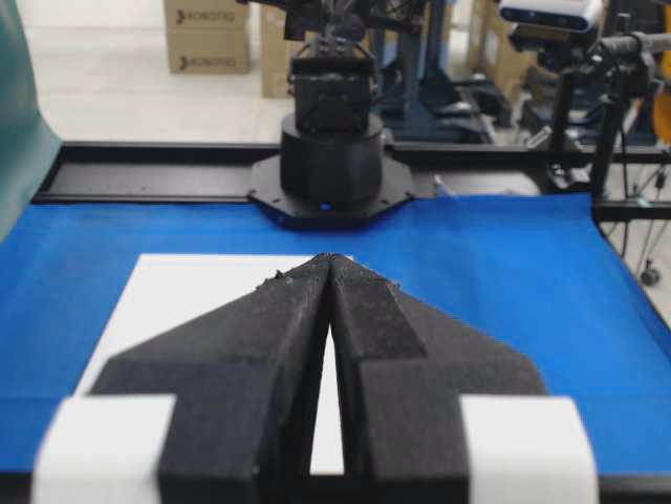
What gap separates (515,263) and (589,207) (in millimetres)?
150

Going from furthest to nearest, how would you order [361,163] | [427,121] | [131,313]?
[427,121] > [361,163] > [131,313]

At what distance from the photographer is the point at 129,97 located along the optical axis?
354.6cm

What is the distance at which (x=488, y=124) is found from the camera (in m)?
3.279

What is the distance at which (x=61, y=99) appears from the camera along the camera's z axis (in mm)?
3495

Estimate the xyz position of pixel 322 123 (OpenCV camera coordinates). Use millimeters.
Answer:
(-2, -137, 732)

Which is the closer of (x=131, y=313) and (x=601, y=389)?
(x=601, y=389)

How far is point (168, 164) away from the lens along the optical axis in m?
0.890

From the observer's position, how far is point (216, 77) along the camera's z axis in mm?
3863

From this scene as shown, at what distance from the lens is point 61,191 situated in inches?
32.09

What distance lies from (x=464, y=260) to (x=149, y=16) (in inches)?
169.41

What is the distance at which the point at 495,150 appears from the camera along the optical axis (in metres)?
0.919

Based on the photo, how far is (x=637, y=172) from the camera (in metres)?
0.899

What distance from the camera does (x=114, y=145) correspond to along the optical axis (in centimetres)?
90.9

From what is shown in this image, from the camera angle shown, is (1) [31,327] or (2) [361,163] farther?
(2) [361,163]

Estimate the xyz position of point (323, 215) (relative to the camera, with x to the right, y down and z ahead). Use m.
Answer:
(-0.001, -0.036, 0.737)

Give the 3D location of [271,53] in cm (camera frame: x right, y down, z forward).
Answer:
(-27.5, -100.2, 342.9)

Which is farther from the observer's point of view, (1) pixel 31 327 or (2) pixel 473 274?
(2) pixel 473 274

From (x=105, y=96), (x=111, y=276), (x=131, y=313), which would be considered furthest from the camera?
(x=105, y=96)

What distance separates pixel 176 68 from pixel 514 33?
3.528 metres

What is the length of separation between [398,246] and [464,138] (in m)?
2.446

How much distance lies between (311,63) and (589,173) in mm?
416

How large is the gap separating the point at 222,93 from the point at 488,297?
360.7cm
